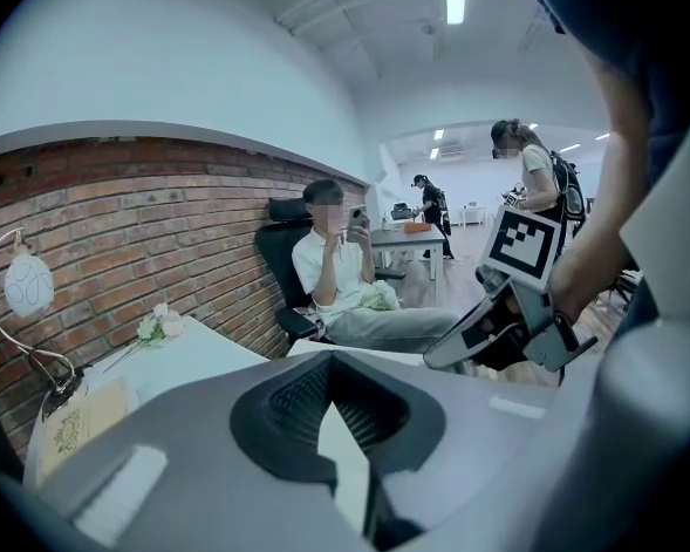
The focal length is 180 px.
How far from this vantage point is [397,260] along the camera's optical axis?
361.7cm

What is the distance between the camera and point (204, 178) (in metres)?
0.56

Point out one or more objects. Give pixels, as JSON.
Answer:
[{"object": "page", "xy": [342, 454]}]

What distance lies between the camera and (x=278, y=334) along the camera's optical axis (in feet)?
3.21

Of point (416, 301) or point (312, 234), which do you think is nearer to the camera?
point (312, 234)

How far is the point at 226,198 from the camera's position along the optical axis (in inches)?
26.37

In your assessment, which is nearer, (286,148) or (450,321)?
(450,321)

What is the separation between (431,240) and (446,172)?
5.34 meters

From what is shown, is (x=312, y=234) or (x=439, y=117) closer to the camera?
(x=312, y=234)

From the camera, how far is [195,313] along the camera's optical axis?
557 mm

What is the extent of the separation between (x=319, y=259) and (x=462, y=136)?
6.41 meters

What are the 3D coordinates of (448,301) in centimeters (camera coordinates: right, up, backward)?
(128.4, -33.0, -205.2)

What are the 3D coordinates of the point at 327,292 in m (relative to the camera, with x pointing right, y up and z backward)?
(-0.077, -0.073, -0.773)

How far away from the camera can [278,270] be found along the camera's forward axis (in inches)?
33.89

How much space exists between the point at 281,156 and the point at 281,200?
0.31 meters

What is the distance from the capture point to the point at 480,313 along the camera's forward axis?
0.482 feet

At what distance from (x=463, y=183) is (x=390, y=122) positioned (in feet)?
13.01

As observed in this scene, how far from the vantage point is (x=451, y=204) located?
4930 millimetres
